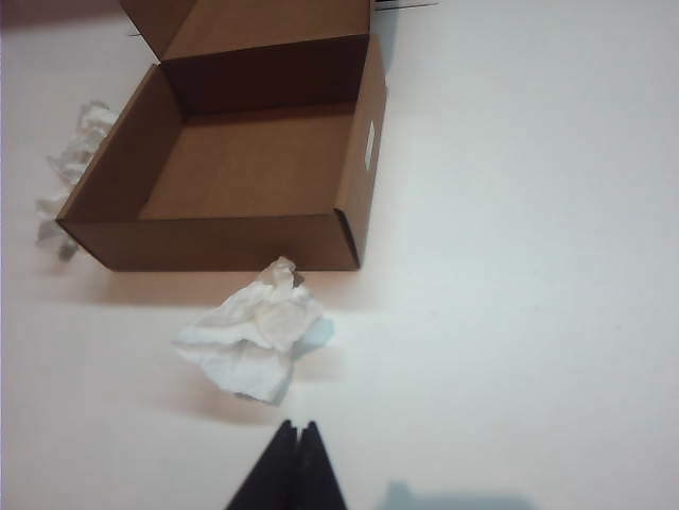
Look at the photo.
1. Estimate the front-corner ball's real width, not how big it looks in the image. In meters, please.
0.074
